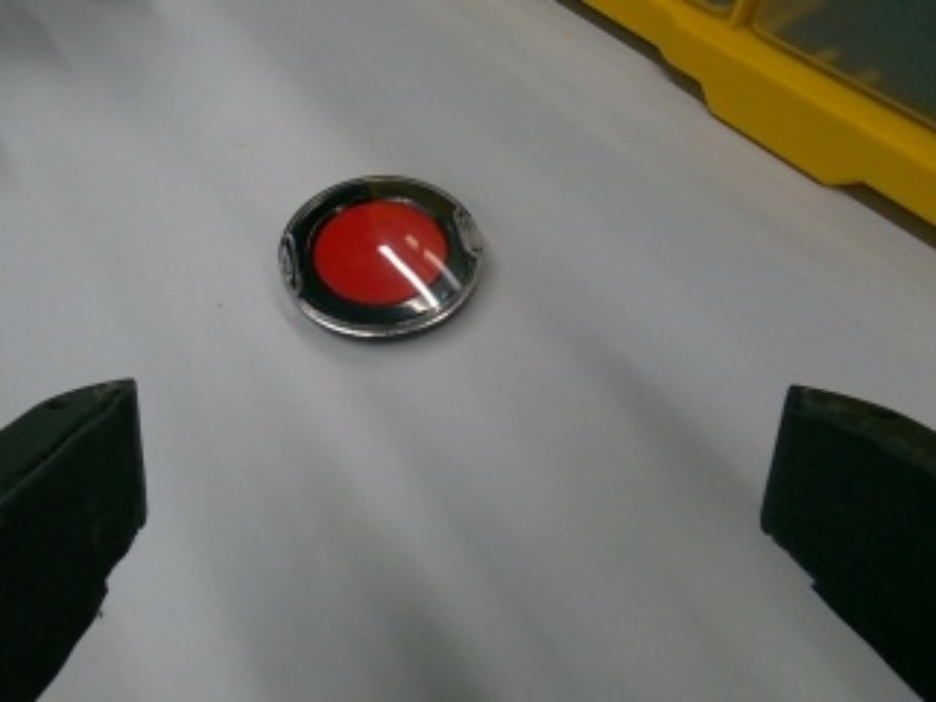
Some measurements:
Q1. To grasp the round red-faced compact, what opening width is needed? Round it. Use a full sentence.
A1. The real width of the round red-faced compact is roughly 0.06m.

